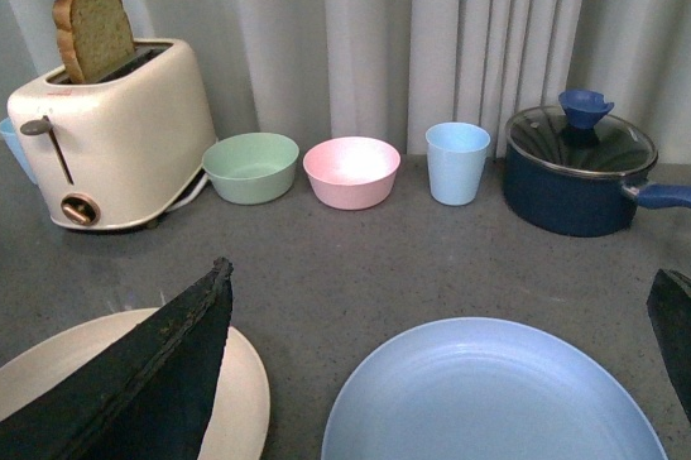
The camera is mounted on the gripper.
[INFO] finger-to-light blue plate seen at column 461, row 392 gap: 318 millimetres.
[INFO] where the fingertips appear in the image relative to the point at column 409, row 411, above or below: Above.
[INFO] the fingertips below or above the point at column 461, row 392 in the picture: Above.
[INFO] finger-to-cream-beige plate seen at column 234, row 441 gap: 304 millimetres.
